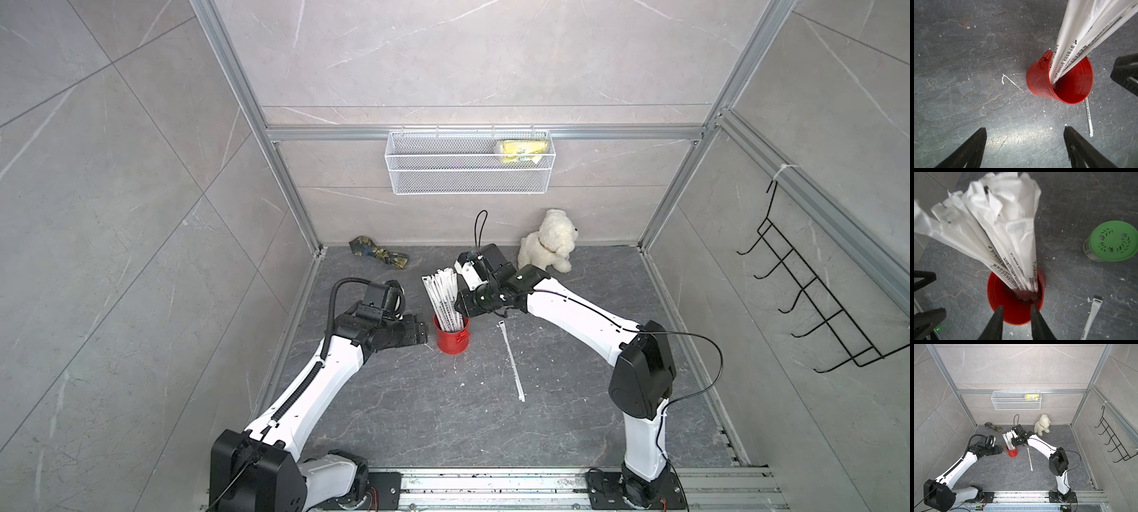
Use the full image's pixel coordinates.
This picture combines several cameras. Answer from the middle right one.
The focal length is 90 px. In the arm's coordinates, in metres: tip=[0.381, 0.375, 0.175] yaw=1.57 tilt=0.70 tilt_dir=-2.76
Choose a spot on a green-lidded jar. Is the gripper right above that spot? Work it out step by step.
Green-lidded jar: pixel (1112, 241)
Spot straight below the gripper: (1036, 288)
Error right in the image ≈ 0.140 m
Error up in the image ≈ 0.087 m
Image right, in the arm's axes = (cos(yaw), sin(yaw)) = (cos(1.57), sin(1.57)) = (0.001, 1.000)
Image up, in the arm's axes = (-sin(yaw), cos(yaw)) = (-1.000, 0.001)
Move = error right * image right + error up * image up = 0.140 * (0.001, 1.000) + 0.087 * (-1.000, 0.001) = (-0.087, 0.140) m
New position = tip + move = (0.381, 0.375) + (-0.087, 0.140) = (0.294, 0.515) m
Length of the move = sqrt((-0.087)^2 + 0.140^2) = 0.165 m
Lined up (within 0.02 m)? 0.165 >= 0.02, so no
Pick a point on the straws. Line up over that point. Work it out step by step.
Straws: pixel (990, 230)
Spot straight below the gripper: (1036, 288)
Error right in the image ≈ -0.011 m
Error up in the image ≈ 0.064 m
Image right, in the arm's axes = (cos(yaw), sin(yaw)) = (cos(1.57), sin(1.57)) = (0.001, 1.000)
Image up, in the arm's axes = (-sin(yaw), cos(yaw)) = (-1.000, 0.001)
Move = error right * image right + error up * image up = -0.011 * (0.001, 1.000) + 0.064 * (-1.000, 0.001) = (-0.064, -0.011) m
New position = tip + move = (0.381, 0.375) + (-0.064, -0.011) = (0.317, 0.364) m
Length of the move = sqrt((-0.064)^2 + (-0.011)^2) = 0.065 m
Lined up before the move (within 0.02 m)? 0.065 >= 0.02, so no
